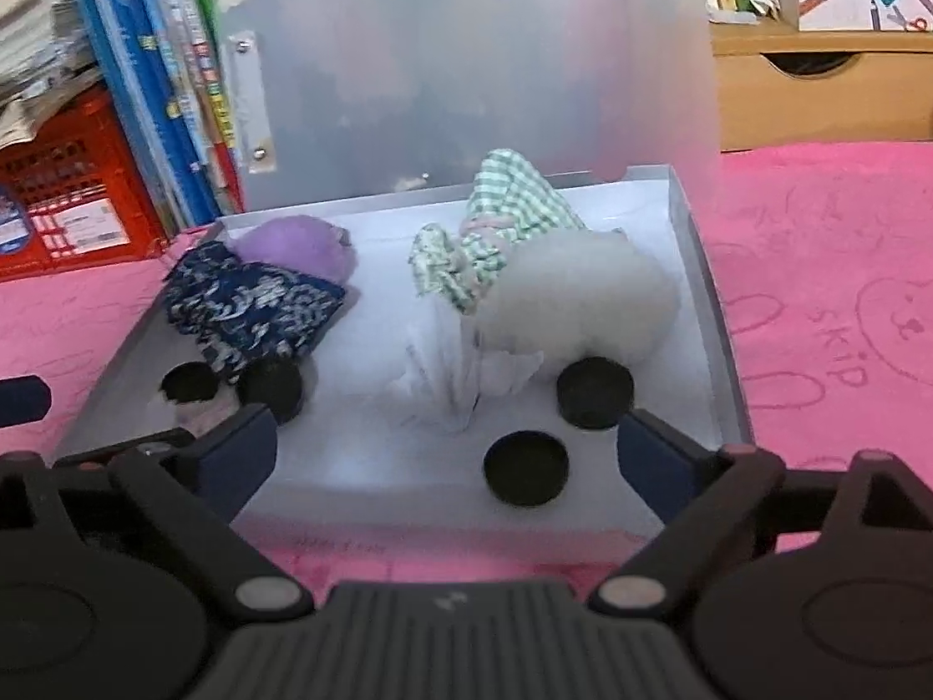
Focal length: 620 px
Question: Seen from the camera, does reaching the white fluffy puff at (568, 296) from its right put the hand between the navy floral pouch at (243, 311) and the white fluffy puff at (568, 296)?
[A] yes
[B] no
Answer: [B] no

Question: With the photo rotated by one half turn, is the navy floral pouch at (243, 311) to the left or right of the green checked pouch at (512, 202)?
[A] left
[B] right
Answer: [B] right

